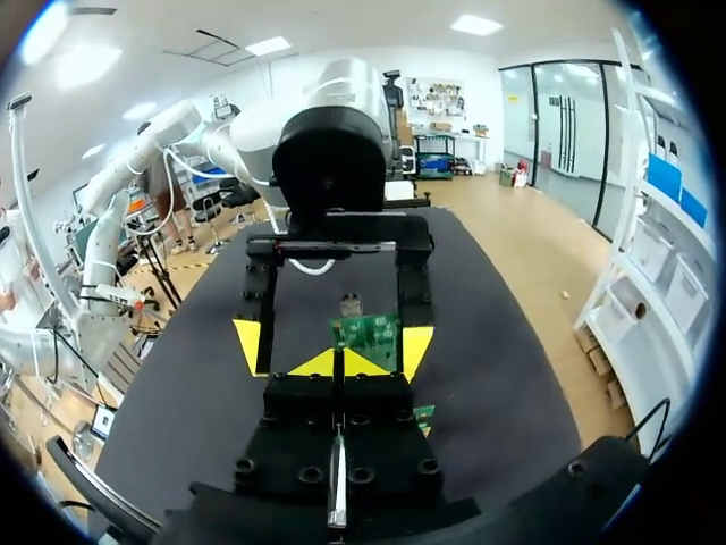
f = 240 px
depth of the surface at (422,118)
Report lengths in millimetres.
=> About 3128 mm
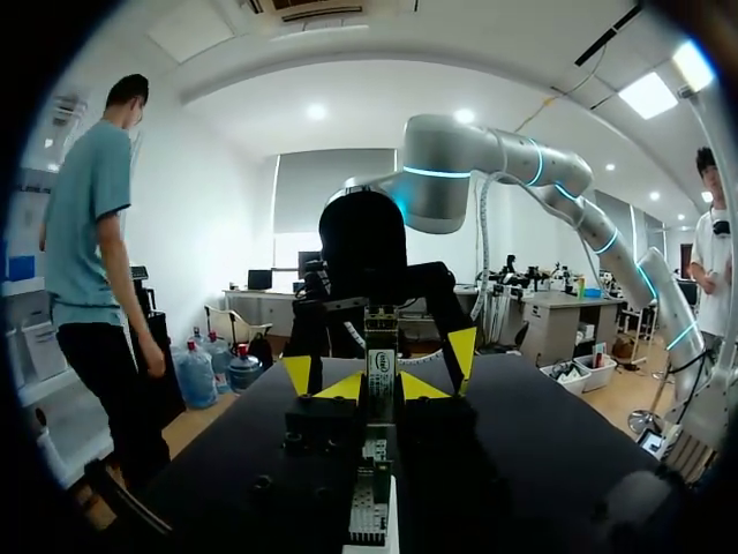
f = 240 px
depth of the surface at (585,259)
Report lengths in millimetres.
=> About 2196 mm
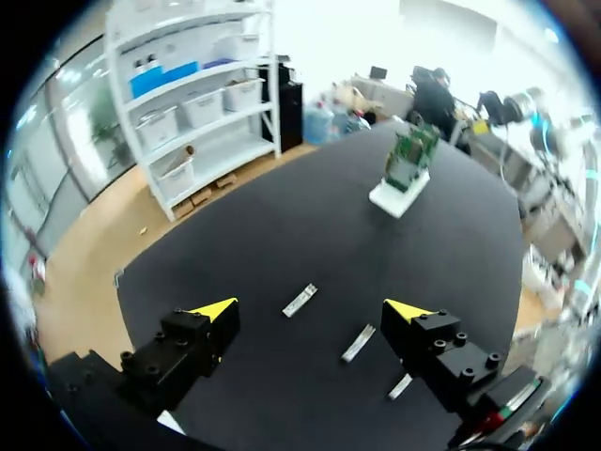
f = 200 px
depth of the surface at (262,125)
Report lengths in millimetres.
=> About 1708 mm
